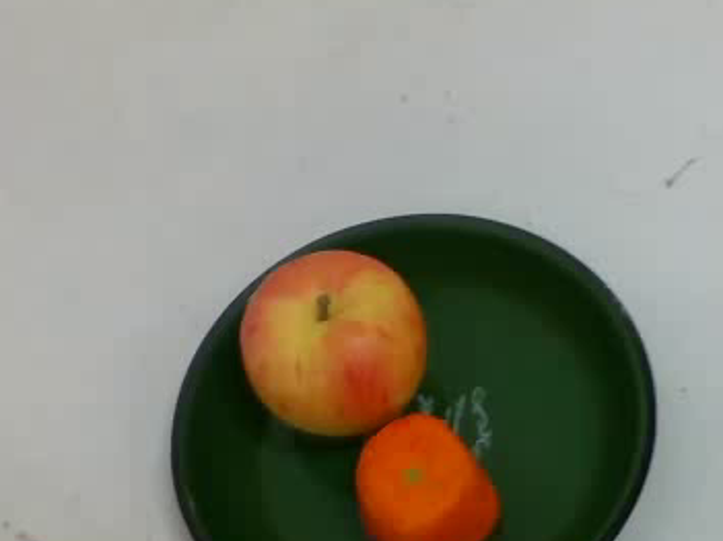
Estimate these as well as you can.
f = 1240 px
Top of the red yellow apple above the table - 7.5 cm
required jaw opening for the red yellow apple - 8.1 cm
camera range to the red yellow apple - 53.5 cm
